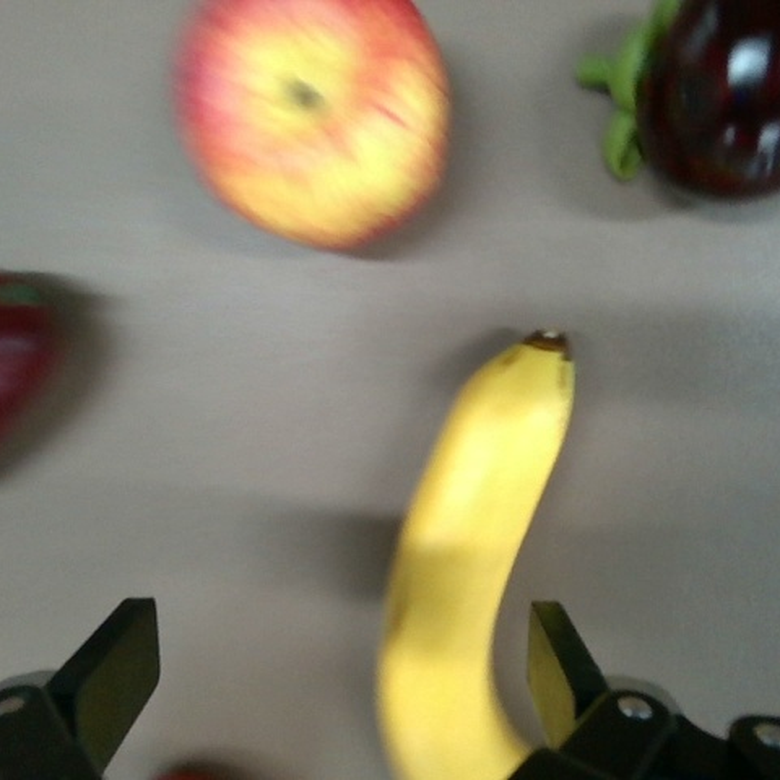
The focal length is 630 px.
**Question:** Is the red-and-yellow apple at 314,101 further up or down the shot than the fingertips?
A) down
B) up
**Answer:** B

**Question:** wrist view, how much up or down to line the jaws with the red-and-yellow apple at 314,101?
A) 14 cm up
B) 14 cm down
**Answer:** A

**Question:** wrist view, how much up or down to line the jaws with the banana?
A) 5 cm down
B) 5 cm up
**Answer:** A

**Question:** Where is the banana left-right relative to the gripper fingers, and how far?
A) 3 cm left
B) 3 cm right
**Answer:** B

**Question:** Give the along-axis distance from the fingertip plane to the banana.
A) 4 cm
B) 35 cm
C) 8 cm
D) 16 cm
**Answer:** A

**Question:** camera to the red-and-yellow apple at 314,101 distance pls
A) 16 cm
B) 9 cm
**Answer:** A

